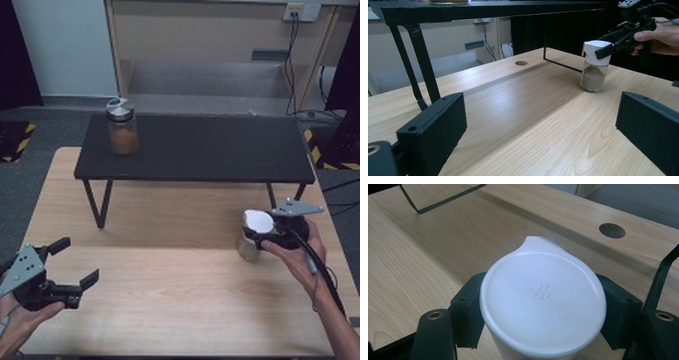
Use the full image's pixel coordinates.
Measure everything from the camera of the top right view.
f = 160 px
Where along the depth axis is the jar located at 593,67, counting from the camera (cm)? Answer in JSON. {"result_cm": 49.7}
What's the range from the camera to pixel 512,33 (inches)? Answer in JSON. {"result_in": 68.3}
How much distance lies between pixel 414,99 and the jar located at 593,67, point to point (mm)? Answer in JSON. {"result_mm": 549}
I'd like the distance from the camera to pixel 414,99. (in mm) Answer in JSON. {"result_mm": 465}
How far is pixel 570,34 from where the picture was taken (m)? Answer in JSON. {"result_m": 1.195}
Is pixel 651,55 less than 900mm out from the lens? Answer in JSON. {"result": true}
